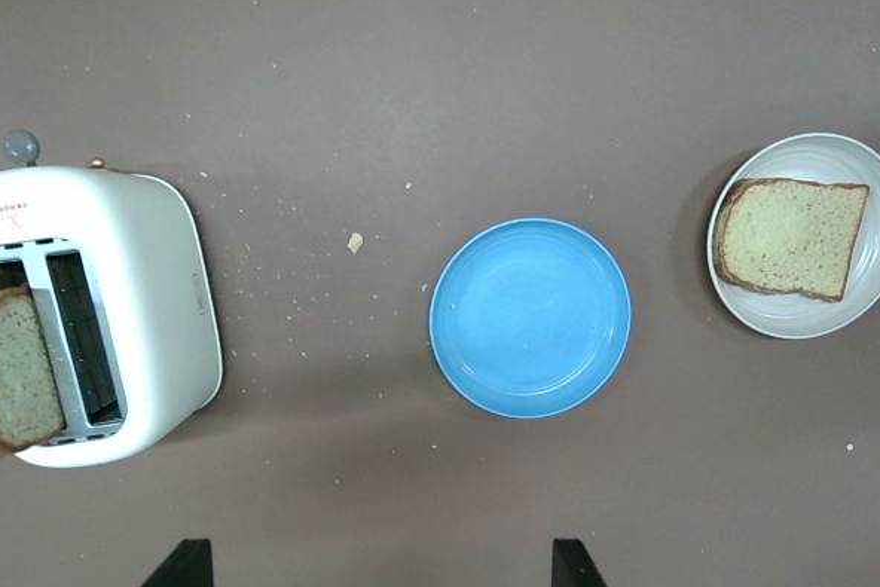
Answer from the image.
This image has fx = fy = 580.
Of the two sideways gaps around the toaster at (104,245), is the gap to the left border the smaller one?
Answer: yes
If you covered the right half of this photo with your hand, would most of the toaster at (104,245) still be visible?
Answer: yes
